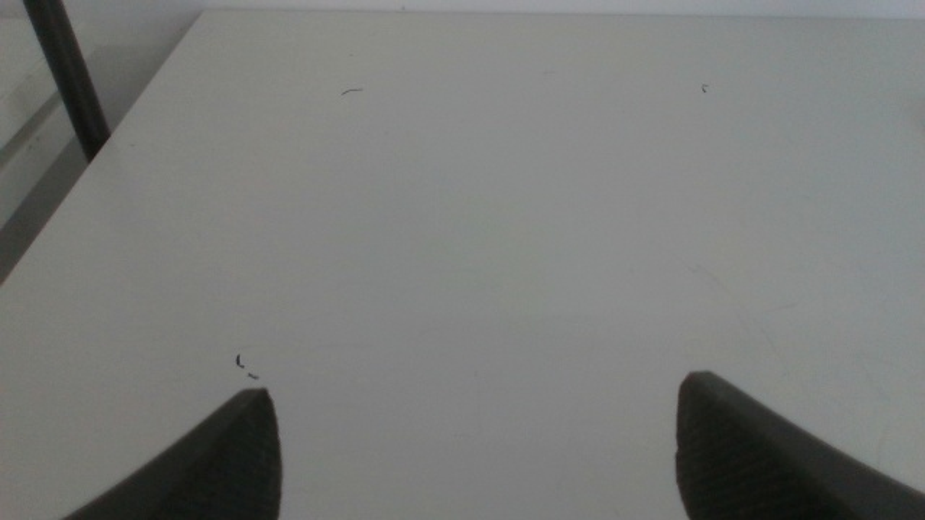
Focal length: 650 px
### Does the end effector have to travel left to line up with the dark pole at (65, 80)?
Yes.

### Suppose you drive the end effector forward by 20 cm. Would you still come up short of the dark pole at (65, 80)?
Yes.

